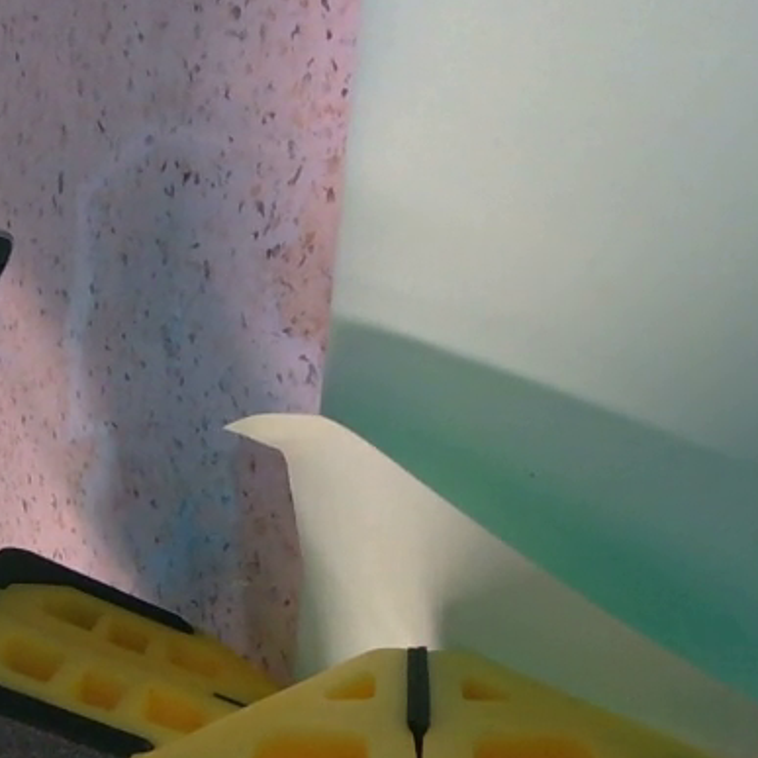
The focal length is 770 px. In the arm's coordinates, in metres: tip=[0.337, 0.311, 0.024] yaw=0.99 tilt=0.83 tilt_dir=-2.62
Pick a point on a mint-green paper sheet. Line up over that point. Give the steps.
Mint-green paper sheet: at (684, 286)
Spot straight below the gripper: (501, 651)
Error right in the picture ≈ 0.024 m
Error up in the picture ≈ 0.048 m
Picture right, in the arm's axes = (cos(yaw), sin(yaw)) = (cos(0.99), sin(0.99)) = (0.549, 0.836)
Picture up, in the arm's axes = (-sin(yaw), cos(yaw)) = (-0.836, 0.549)
Move = error right * picture right + error up * picture up = 0.024 * (0.549, 0.836) + 0.048 * (-0.836, 0.549) = (-0.027, 0.046) m
Target = tip + move = (0.337, 0.311) + (-0.027, 0.046) = (0.310, 0.357) m
Length of the move = sqrt((-0.027)^2 + 0.046^2) = 0.053 m
Lined up to begin with (within 0.02 m)? 0.053 >= 0.02, so no
